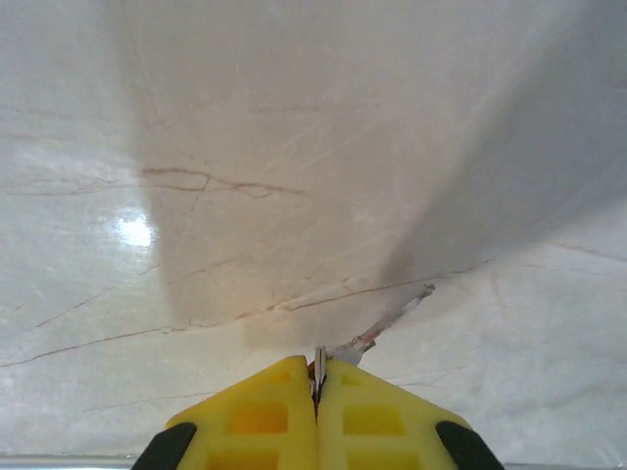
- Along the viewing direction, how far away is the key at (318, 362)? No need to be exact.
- Roughly 85 mm from the viewpoint.
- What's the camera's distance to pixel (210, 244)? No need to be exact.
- Estimated at 83 mm.
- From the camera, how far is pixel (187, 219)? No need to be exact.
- 80 mm from the camera.
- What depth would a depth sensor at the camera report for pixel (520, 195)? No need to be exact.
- Close to 89 mm.
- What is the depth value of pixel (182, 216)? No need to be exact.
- Roughly 79 mm.
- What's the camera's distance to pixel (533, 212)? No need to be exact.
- I'd say 92 mm.
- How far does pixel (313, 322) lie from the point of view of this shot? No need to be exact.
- Estimated at 98 mm.
